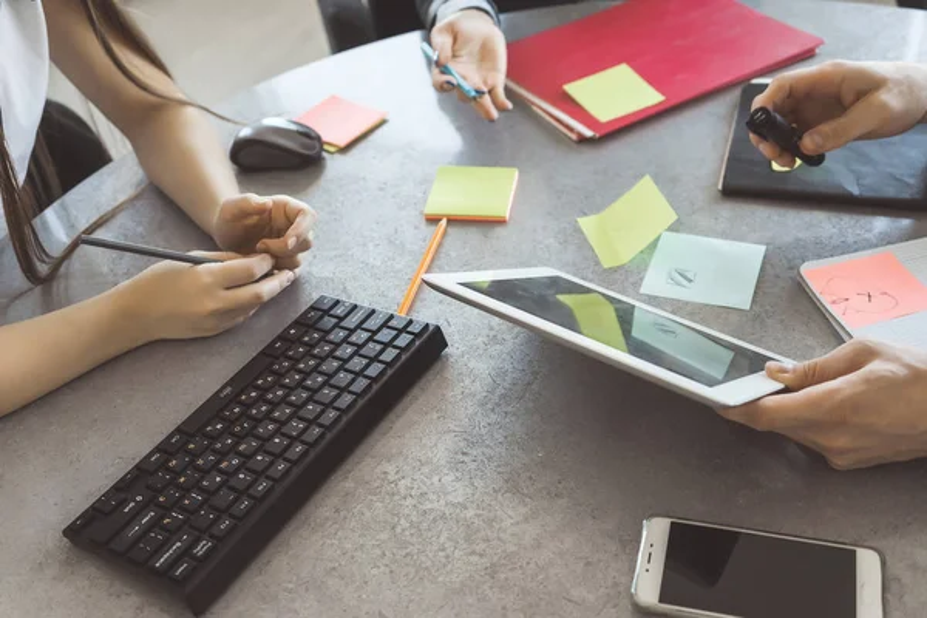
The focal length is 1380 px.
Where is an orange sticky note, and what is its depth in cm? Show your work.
Location: (342, 121)
Endpoints: (297, 121), (385, 119)
Apparent span = sqrt((385 - 297)^2 + (121 - 119)^2) = 88 px
Actual span ≈ 7.2 cm
Depth = focal length * actual span / apparent span = 1380 * 7.2 / 88 = 112.9 cm
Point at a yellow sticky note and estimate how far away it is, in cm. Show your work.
Location: (628, 224)
Endpoints: (594, 249), (663, 196)
Apparent span = sqrt((663 - 594)^2 + (249 - 196)^2) = 87 px
Actual span ≈ 6.2 cm
Depth = focal length * actual span / apparent span = 1380 * 6.2 / 87 = 98.3 cm
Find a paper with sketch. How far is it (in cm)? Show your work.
Location: (705, 271)
Endpoints: (649, 268), (759, 274)
Apparent span = sqrt((759 - 649)^2 + (274 - 268)^2) = 110 px
Actual span ≈ 7.4 cm
Depth = focal length * actual span / apparent span = 1380 * 7.4 / 110 = 92.8 cm
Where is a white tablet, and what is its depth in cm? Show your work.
Location: (618, 331)
Endpoints: (427, 275), (782, 387)
Apparent span = sqrt((782 - 427)^2 + (387 - 275)^2) = 372 px
Actual span ≈ 22.4 cm
Depth = focal length * actual span / apparent span = 1380 * 22.4 / 372 = 83.1 cm
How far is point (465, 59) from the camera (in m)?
1.14
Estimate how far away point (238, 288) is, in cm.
94.6
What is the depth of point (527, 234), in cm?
98.3
